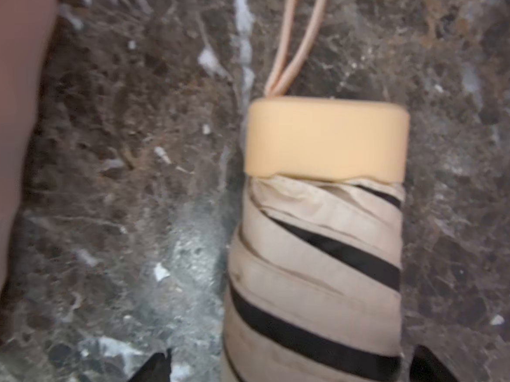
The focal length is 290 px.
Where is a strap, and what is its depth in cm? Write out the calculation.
Pixel: (274, 87)
Edge pixels: (283, 15), (321, 24)
Span in the image = sqrt((321 - 283)**2 + (24 - 15)**2) = 39 px
Real span ~ 1.4 cm
Depth = focal length * real span / span in the image = 290 * 1.4 / 39 = 10.4 cm
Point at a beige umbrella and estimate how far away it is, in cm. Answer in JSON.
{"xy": [300, 132], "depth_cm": 8.0}
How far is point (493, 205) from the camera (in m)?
0.117
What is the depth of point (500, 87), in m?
0.109
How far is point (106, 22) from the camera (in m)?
0.112
